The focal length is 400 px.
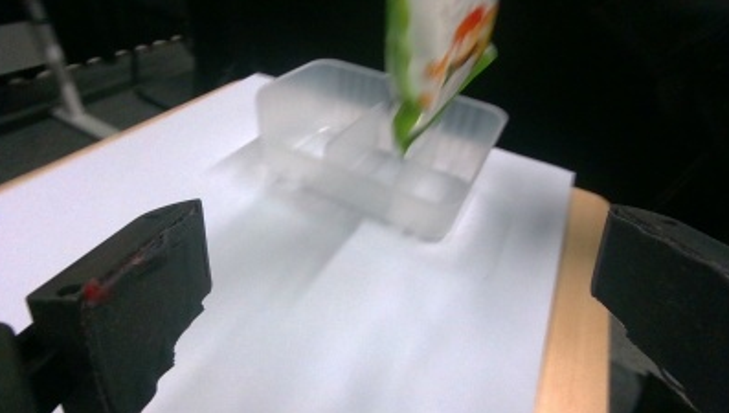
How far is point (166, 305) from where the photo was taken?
2.82 inches

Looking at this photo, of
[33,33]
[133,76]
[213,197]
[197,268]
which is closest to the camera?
[197,268]

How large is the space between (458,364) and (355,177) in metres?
0.184

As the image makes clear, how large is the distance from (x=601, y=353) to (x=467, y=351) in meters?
0.120

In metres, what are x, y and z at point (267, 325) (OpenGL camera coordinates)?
(-0.074, -0.090, -0.302)

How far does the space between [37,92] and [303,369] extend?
7.314 ft

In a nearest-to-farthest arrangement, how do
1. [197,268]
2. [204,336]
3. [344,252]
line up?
1. [197,268]
2. [204,336]
3. [344,252]

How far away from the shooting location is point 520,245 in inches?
15.72

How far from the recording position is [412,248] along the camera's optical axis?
38.1 cm

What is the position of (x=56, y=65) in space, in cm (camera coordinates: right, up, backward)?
(-114.9, 52.7, -146.7)

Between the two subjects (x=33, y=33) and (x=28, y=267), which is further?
(x=33, y=33)

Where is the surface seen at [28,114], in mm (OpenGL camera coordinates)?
(-1432, 391, -1679)

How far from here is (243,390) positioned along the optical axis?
26.4cm

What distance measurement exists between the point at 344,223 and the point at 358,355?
143mm

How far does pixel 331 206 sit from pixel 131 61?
208.6cm

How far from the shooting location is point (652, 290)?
0.072 meters

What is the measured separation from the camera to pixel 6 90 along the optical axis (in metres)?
1.808

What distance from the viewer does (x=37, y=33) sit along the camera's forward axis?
4.573 ft

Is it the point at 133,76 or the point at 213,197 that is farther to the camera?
the point at 133,76

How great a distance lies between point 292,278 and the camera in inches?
13.39

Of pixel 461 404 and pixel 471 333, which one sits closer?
pixel 461 404

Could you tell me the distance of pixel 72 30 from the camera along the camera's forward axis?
1.951 metres

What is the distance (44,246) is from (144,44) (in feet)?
7.857
